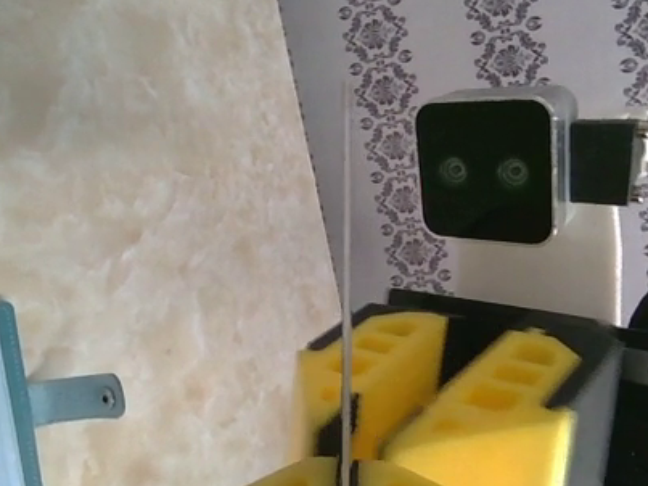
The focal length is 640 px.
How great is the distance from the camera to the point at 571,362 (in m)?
0.14

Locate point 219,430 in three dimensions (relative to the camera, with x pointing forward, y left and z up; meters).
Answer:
(0.447, 0.074, -0.133)

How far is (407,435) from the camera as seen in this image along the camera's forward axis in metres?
0.12

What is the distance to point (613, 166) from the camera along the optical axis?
16.6cm

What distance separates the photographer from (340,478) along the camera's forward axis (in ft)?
0.26

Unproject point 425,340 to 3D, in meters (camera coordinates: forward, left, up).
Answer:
(0.157, -0.025, -0.024)

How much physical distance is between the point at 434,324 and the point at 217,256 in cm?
33.0

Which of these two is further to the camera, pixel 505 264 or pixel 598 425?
pixel 505 264

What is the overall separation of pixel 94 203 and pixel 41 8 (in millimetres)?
109

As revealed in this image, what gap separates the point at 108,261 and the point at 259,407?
0.19 m

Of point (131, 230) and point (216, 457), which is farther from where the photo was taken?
point (216, 457)

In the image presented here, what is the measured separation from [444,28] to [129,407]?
18.90 inches

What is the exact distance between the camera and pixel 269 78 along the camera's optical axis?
595mm

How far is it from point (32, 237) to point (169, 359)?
124 mm

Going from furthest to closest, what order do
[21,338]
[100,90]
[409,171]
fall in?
[409,171] → [100,90] → [21,338]

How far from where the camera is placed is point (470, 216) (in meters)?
0.19

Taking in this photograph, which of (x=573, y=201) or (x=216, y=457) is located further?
(x=216, y=457)

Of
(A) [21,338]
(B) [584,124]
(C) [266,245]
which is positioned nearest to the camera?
(B) [584,124]

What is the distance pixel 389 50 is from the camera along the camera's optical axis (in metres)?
0.67

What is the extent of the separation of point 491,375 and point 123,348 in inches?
11.25

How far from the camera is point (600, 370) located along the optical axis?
0.14 m

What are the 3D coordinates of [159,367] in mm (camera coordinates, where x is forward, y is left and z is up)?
(401, 103, -79)

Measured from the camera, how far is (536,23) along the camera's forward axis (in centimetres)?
61.2
